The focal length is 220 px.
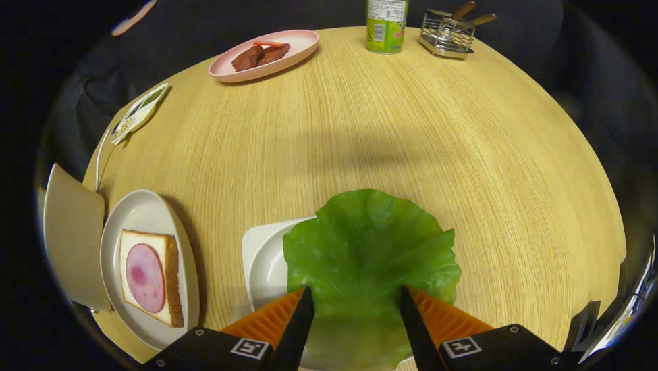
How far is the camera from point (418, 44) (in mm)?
321

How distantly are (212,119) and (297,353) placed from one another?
1.040ft

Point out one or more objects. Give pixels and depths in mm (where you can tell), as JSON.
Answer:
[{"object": "large green lettuce leaf", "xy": [366, 253], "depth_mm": 147}, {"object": "small white tray", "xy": [264, 259], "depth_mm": 166}, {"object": "packet", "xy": [136, 114]}, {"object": "green-labelled bottle", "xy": [385, 16]}, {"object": "white plate", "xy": [144, 209]}]

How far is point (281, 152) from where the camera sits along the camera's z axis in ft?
0.726

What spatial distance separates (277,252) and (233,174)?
10.6 cm

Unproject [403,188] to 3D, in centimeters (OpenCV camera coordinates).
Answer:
(6.4, 0.2, 18.5)

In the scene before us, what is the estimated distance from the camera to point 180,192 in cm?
21.7

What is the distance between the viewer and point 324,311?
13.3cm

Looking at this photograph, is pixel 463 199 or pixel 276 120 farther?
pixel 276 120

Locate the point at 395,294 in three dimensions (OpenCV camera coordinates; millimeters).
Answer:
(44, 87, 131)

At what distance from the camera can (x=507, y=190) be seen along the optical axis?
16.7 cm

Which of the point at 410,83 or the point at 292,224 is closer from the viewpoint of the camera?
the point at 292,224

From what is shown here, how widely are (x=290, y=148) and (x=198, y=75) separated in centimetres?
39.8

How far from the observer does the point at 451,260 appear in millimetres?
131

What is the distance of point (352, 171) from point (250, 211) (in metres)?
0.102

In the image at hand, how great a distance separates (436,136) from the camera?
206 millimetres

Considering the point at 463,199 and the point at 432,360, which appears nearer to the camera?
the point at 432,360

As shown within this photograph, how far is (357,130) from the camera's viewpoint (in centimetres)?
22.2
